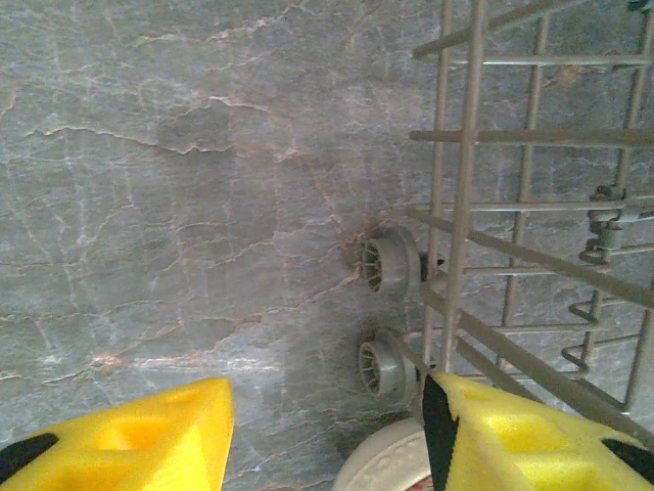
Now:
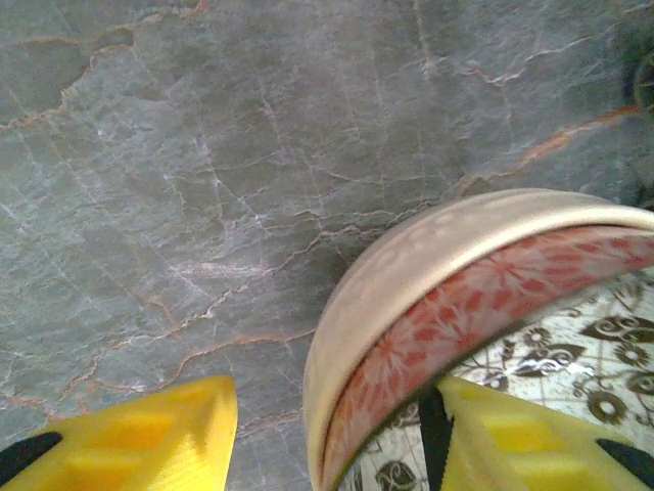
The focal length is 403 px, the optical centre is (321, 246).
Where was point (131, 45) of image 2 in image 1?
[259, 322]
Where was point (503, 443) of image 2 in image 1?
on the gripper
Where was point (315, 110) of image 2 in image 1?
[346, 357]
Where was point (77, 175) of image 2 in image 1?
hidden
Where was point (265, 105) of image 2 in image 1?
[320, 353]
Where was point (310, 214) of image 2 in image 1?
[331, 411]
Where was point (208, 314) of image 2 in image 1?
[257, 469]
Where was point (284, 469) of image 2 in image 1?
out of view
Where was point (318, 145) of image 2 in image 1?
[344, 375]
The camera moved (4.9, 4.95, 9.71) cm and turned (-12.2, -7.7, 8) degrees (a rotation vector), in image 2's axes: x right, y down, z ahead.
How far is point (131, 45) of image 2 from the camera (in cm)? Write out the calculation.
Same point in image 1: (259, 322)
Lens distortion: small
Corrected for the turn = (259, 322) rotated by (12.2, 7.7, -8) degrees = (319, 239)
Shift in y = 239 - 45 = 194 px
Pixels from centre = 239 - 246 = -7 px
Depth = (focal length * move down - pixels from centre * move ahead) / shift = (403 * 4.95 - (-7) * 9.71) / 194 = (1994.85 - (-67.97)) / 194 = 2062.82 / 194 = 10.6 cm
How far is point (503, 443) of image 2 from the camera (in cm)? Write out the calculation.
Same point in image 1: it moves with the camera, so can't triangulate
Depth: about 7.1 cm
